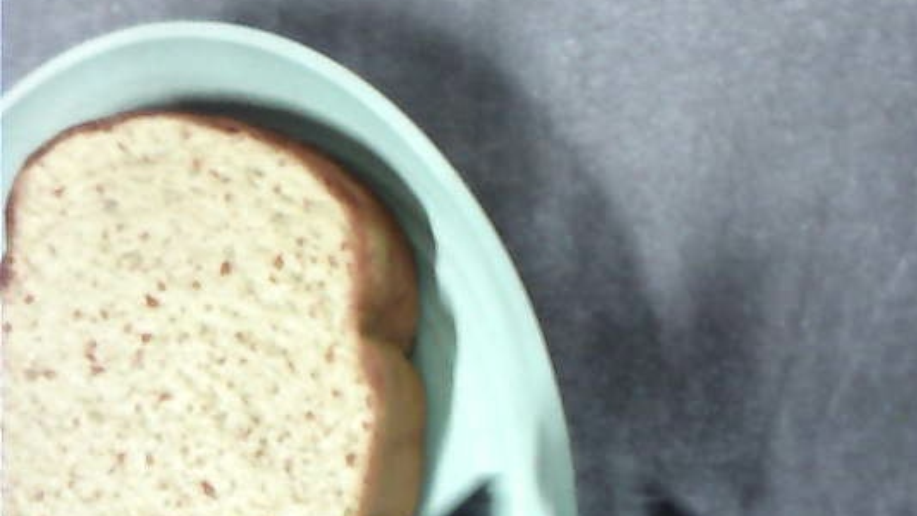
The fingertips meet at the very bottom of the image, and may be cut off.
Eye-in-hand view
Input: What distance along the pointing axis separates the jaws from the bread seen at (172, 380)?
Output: 1.3 inches
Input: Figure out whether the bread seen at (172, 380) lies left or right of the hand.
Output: left
